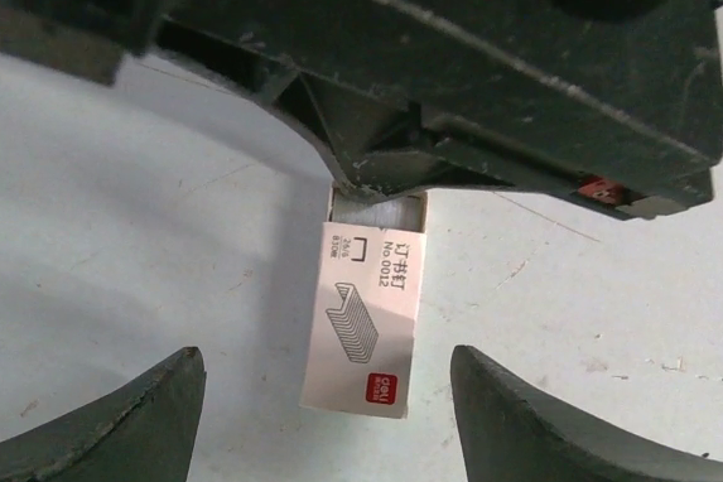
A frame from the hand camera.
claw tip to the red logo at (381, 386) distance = 1.9cm
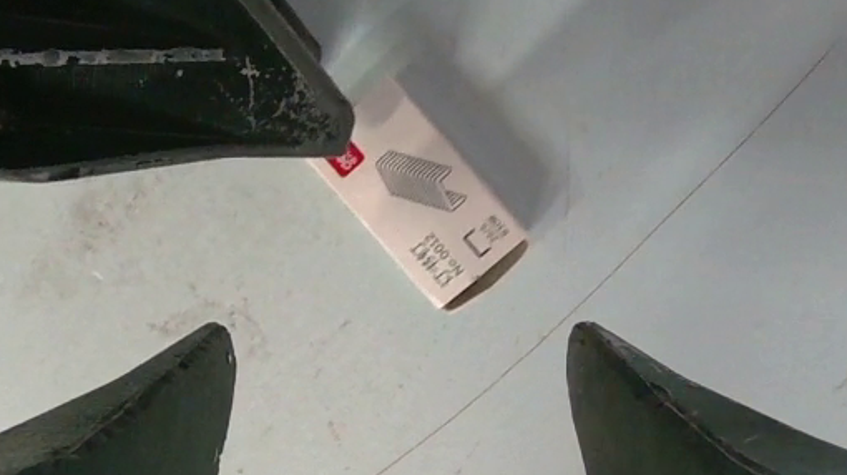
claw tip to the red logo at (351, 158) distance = 5.4cm
